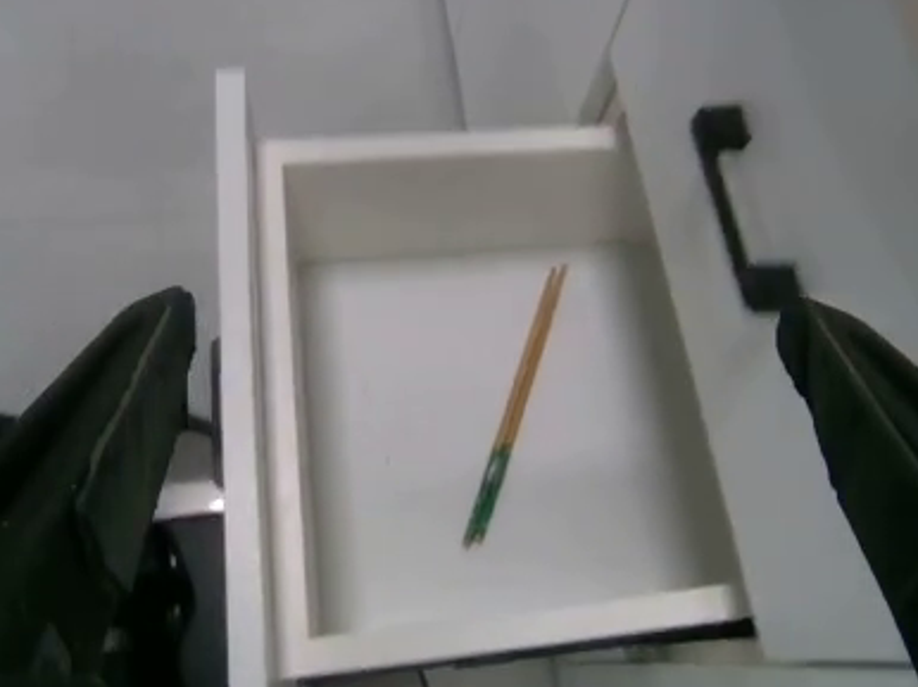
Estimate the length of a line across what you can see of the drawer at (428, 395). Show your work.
Actual size ≈ 31.8 cm
Edges: (371, 138), (487, 655)
Size in the image = sqrt((487 - 371)^2 + (655 - 138)^2) = 530 px
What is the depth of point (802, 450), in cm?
32.0
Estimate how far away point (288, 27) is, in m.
1.17
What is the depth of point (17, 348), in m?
0.96
